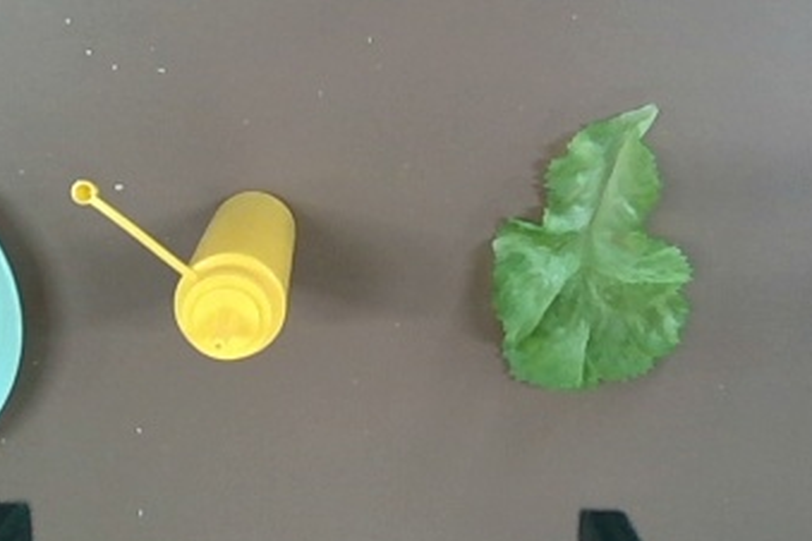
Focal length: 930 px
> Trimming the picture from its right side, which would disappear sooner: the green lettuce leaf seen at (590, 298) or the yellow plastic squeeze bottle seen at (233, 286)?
the green lettuce leaf
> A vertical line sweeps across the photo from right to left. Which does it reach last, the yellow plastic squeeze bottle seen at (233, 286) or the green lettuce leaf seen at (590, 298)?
the yellow plastic squeeze bottle
